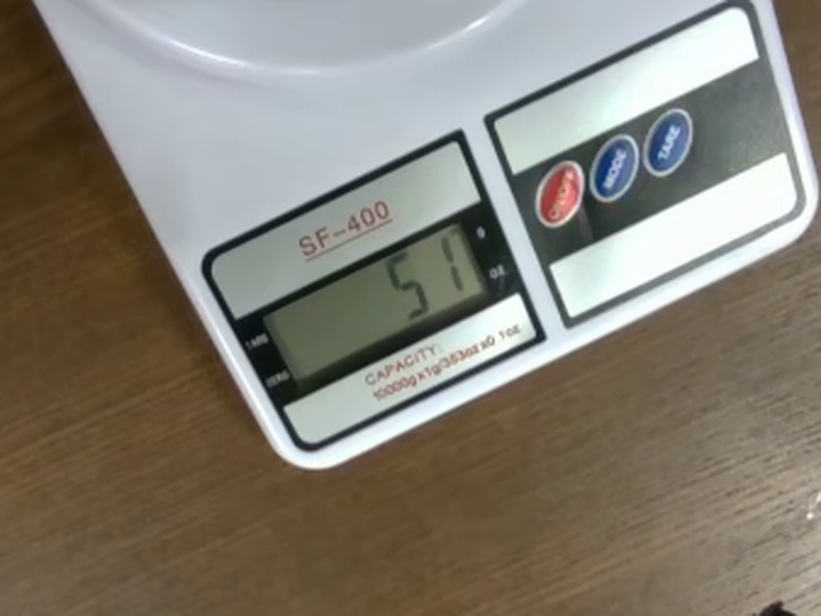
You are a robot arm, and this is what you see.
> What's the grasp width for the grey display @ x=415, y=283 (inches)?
That'd be about 0.7 in.
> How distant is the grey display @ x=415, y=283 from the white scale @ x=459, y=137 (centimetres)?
Straight line: 3.5 cm.
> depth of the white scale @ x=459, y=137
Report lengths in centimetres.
The white scale @ x=459, y=137 sits about 18.1 cm away.
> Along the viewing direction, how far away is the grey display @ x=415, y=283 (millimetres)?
190 mm or so.
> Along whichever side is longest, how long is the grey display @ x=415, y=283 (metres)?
It's about 0.051 m long.
